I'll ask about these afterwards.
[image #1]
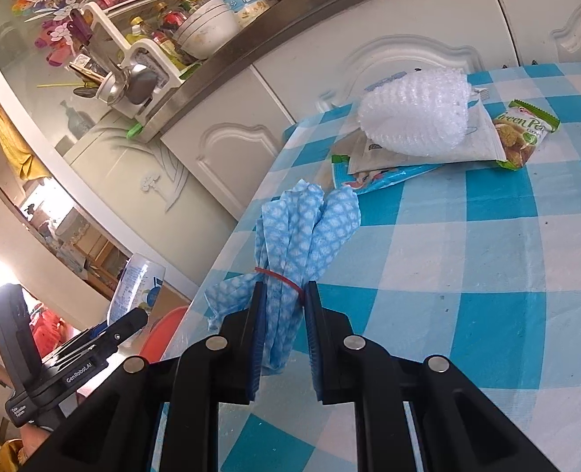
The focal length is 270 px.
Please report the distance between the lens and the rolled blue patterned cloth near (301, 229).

About 0.123 m

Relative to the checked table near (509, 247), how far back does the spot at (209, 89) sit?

About 0.342 m

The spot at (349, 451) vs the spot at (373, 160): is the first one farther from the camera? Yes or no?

No

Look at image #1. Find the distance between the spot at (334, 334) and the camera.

About 0.085 m

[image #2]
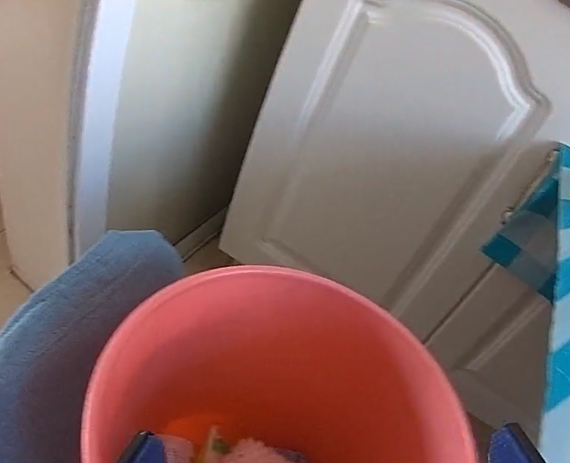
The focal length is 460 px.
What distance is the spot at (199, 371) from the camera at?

About 0.307 m

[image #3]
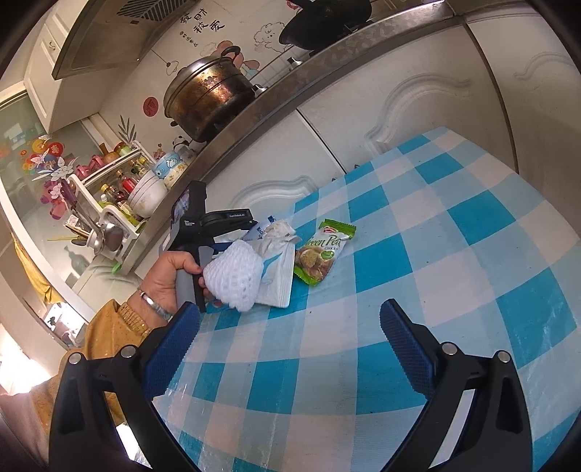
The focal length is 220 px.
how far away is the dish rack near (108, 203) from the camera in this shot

About 0.532 m

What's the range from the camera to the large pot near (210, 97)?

About 0.475 m

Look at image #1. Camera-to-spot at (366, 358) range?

About 0.072 m

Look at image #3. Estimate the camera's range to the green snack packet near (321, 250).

About 0.257 m

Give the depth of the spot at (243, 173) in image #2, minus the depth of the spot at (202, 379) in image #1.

0.682 m

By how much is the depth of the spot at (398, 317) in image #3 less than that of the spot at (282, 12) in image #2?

0.604 m

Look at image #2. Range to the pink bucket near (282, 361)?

About 0.313 m

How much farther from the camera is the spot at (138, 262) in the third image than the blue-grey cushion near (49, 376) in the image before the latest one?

0.437 m

